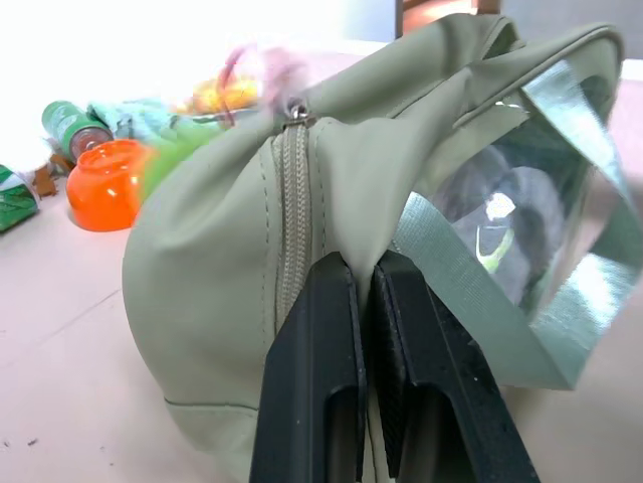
Please tell me the depth of the zipper slider located at (297, 110) as seen from the camera. Use a full sentence.
The scene depth at the zipper slider located at (297, 110) is 114 millimetres.
Now determine: the spot at pixel (396, 109) or the spot at pixel (403, 307), which is farther from the camera? Use a full sentence.
Of the pair the spot at pixel (396, 109) and the spot at pixel (403, 307), the one farther out is the spot at pixel (396, 109).
Compute the depth of the spot at pixel (334, 144) in camera coordinates. Use a full sentence.
The range from the camera to the spot at pixel (334, 144) is 102 millimetres.
Of the spot at pixel (181, 188) and the spot at pixel (514, 110), which lies nearer to the camera? Use a full sentence.
Of the spot at pixel (181, 188) and the spot at pixel (514, 110), the lower depth value goes to the spot at pixel (181, 188).
From the camera, how far is the spot at pixel (387, 113)? Use a full sentence.
The range from the camera to the spot at pixel (387, 113) is 128 millimetres.
